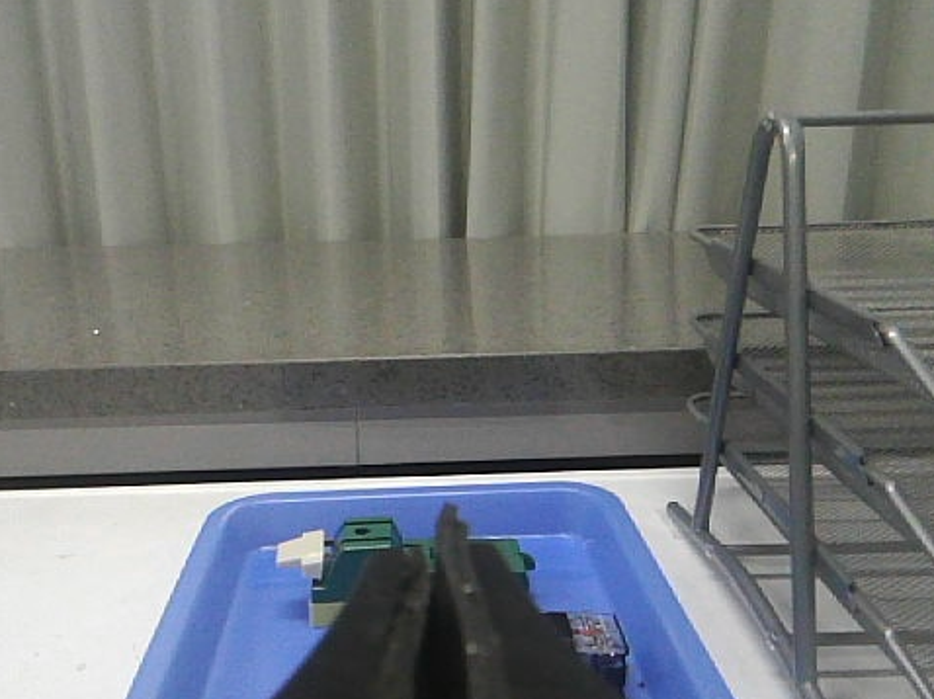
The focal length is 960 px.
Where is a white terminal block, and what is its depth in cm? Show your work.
Position in the image: (305, 549)
Edge pixels: (276, 554), (325, 554)
Span in pixels = 325 - 276 = 49 px
Physical span ~ 2.8 cm
Distance from the camera = focal length * physical span / span in pixels = 960 * 2.8 / 49 = 54.9 cm
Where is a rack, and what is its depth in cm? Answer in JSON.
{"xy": [895, 358], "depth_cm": 36.7}
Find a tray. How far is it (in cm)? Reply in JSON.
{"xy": [231, 637], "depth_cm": 51.8}
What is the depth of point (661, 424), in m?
0.736
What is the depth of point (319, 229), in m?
1.300
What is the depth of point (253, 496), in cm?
62.6
